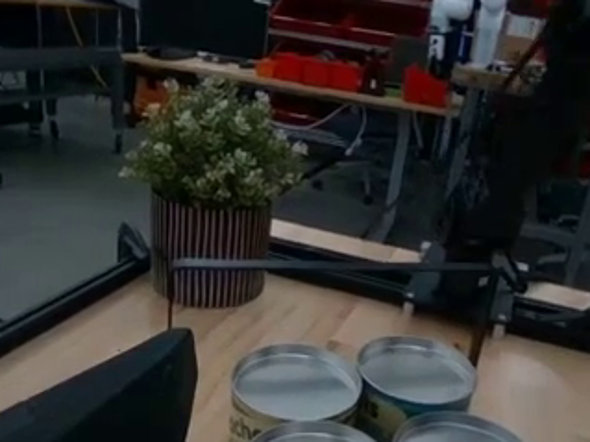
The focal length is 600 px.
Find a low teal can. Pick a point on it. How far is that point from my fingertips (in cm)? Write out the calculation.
Where the fingertips would meet: at (416, 365), depth ≈ 11.0 cm
Low teal can: at (417, 372), depth ≈ 33.9 cm
Ahead = object depth - fingertip depth = 33.9 - 11.0 = 22.9 cm
Right of the fingertips ≈ 2.2 cm
Down from the fingertips ≈ 4.4 cm
Total distance = √(ahead² + right² + down²) = √(22.9² + 2.2² + 4.4²) = 23.4 cm
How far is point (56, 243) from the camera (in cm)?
281.8
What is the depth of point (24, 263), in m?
2.577
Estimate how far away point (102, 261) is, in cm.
270.1
